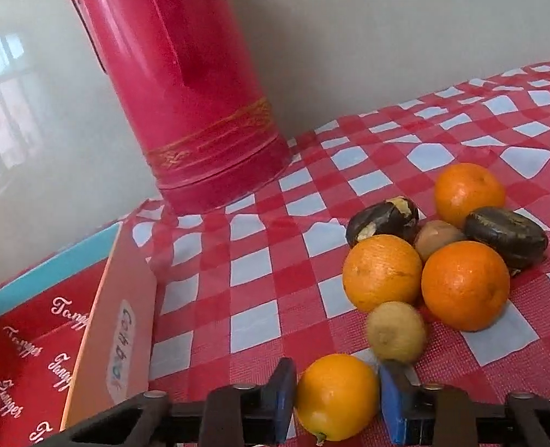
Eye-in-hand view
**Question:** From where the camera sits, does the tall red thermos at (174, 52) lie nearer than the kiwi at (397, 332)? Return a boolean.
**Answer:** False

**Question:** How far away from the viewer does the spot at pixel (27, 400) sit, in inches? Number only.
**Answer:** 9.4

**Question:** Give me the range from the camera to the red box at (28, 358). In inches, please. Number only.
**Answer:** 11.4

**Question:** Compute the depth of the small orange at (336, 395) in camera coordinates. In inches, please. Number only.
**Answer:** 4.9

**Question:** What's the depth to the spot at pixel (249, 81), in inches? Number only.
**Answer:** 15.1

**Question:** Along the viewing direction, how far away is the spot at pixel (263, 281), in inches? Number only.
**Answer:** 10.1

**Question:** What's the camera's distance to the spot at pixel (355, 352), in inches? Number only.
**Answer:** 7.0

